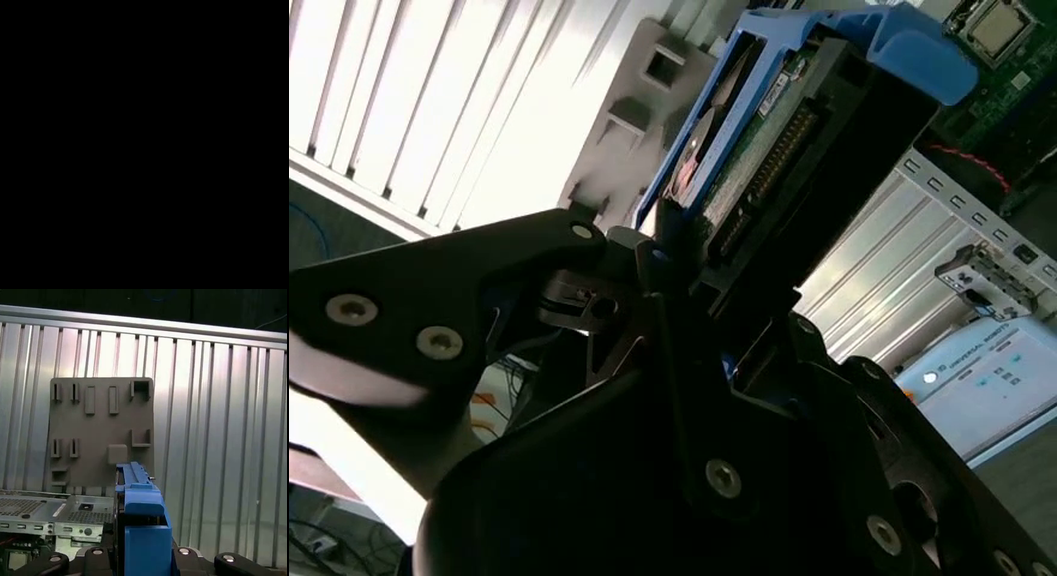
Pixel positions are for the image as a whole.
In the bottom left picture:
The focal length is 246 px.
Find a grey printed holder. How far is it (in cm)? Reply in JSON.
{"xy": [99, 433], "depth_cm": 48.6}
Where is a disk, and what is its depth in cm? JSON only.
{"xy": [141, 526], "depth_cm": 10.8}
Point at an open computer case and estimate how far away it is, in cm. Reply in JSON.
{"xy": [16, 512], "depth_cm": 34.9}
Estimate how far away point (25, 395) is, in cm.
49.5
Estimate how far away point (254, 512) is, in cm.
49.7
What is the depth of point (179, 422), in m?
0.501
